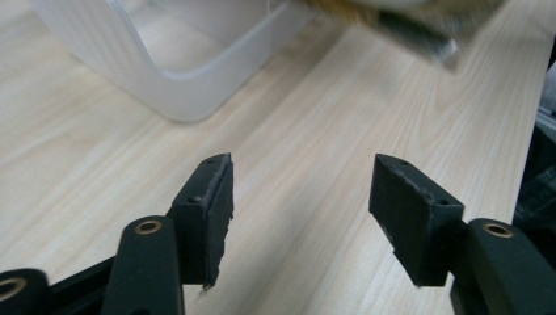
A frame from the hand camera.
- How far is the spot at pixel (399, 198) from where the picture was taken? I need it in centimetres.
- 8.3 centimetres
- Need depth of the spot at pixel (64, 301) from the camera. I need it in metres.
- 0.056 metres
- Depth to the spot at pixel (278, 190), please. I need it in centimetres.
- 17.3 centimetres
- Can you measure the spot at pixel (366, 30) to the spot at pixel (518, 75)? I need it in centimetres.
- 14.2 centimetres
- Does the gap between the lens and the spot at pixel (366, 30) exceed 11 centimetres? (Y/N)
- Y
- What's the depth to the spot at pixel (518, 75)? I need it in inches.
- 10.0 inches
